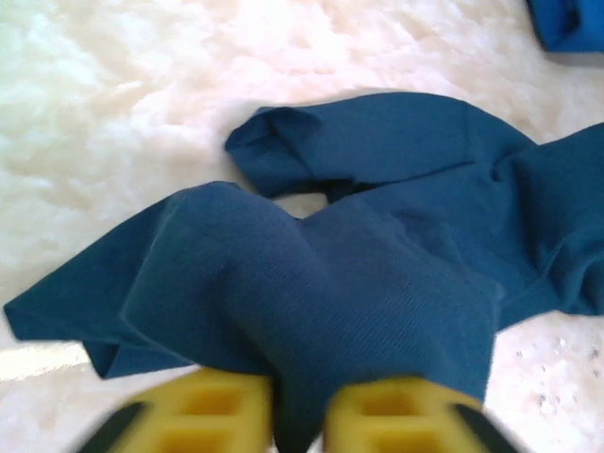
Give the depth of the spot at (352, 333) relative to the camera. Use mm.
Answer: 72 mm
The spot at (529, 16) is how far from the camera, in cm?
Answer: 43 cm
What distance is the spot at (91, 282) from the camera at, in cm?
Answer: 18 cm
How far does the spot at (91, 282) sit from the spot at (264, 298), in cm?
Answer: 14 cm
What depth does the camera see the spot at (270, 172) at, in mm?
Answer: 246 mm
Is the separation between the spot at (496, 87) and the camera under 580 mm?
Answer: Yes
